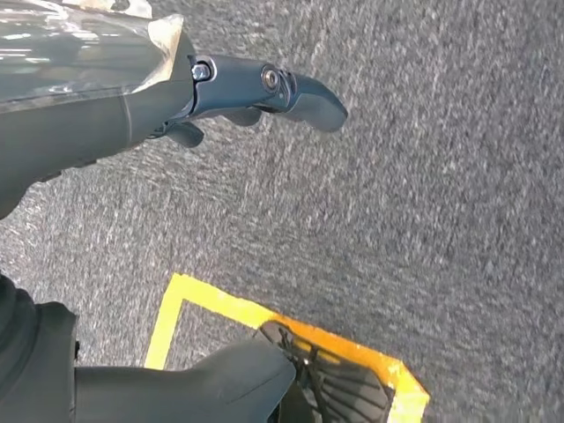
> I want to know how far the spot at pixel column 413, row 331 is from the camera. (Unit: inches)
22.7 in.
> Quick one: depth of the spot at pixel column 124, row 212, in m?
0.738 m.
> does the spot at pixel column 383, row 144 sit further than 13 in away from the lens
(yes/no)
Yes.
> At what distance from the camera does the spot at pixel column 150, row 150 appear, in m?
0.726 m.
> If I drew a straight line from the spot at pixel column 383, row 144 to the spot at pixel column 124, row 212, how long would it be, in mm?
500 mm.
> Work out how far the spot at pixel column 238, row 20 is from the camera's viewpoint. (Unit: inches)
27.0 in.
